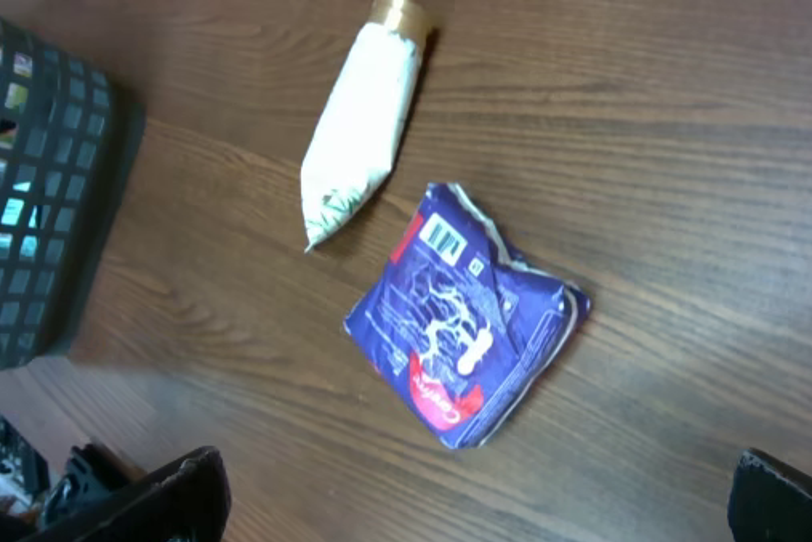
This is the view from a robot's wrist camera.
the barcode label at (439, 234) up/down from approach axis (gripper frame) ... down 37mm
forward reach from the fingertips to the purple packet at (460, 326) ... 206mm
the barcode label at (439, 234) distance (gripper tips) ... 246mm
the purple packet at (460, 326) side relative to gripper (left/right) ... left
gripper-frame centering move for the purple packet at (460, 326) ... left 11mm, down 83mm
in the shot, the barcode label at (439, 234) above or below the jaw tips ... above
